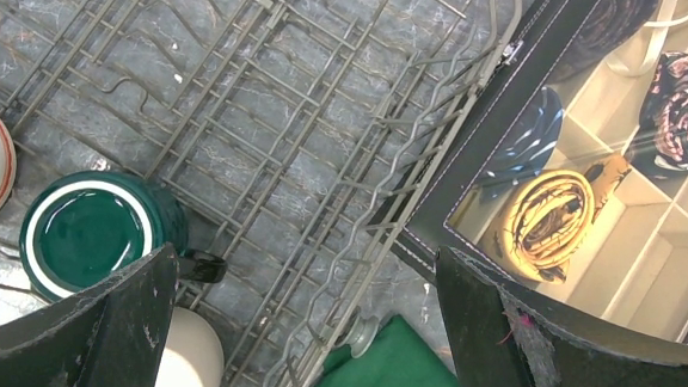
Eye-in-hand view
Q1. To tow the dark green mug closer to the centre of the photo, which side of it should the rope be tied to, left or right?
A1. right

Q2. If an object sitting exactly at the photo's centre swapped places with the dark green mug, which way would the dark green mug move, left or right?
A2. right

